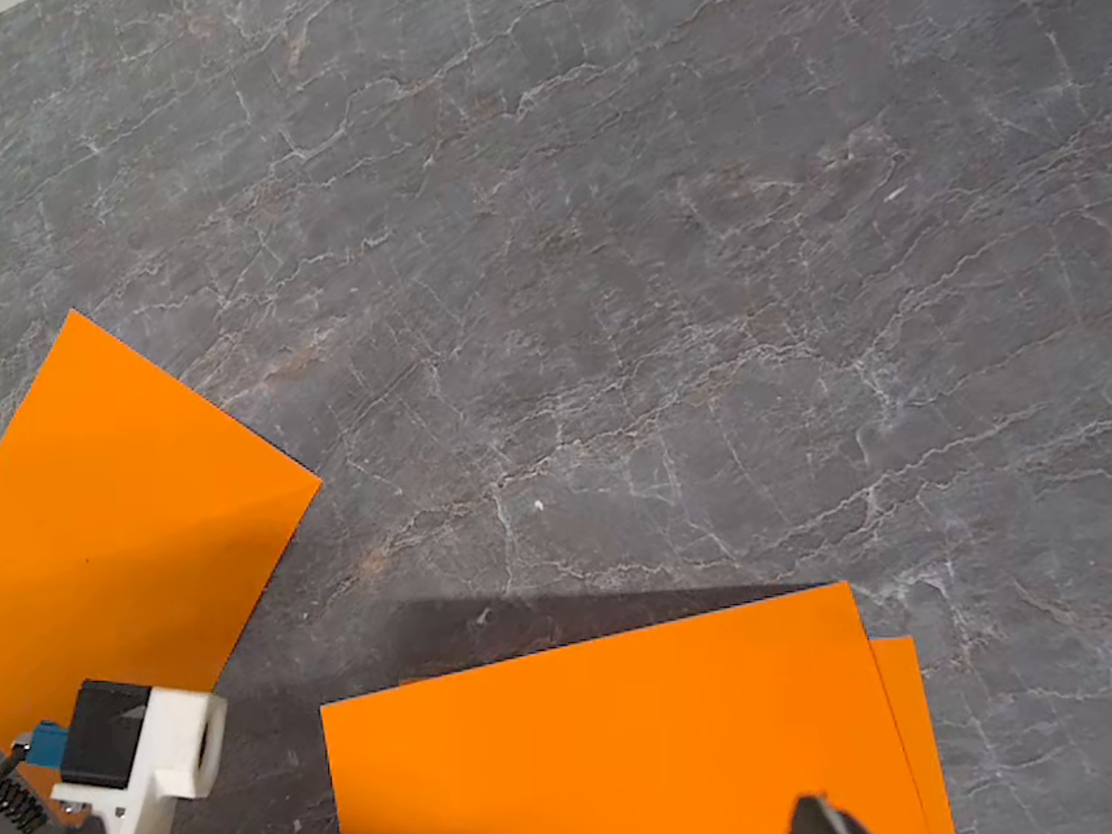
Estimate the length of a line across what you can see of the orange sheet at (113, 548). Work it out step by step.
True span ≈ 18.7 cm
Edges: (6, 744), (198, 396)
Span in pixels = √((198 - 6)² + (744 - 396)²) = 397 px
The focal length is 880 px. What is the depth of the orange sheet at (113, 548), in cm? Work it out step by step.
Depth = focal length · true span / span in pixels = 880 · 18.7 / 397 = 41.5 cm
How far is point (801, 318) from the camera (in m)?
0.337
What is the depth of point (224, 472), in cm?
42.3
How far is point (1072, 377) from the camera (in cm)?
29.8
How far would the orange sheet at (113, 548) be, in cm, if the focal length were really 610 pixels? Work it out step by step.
Depth = focal length · true span / span in pixels = 610 · 18.7 / 397 = 28.7 cm
